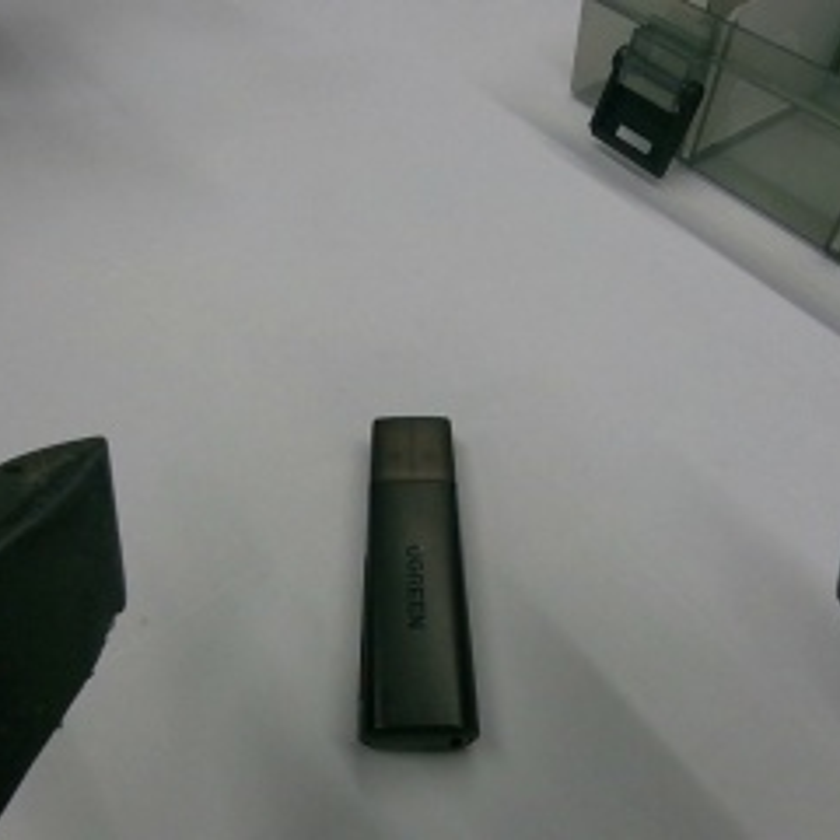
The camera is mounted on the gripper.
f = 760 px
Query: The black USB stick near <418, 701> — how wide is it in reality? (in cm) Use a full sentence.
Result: Side to side, the width of the black USB stick near <418, 701> is about 1.7 cm.
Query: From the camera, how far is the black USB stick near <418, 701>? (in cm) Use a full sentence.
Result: The black USB stick near <418, 701> sits 11.7 cm from the camera.
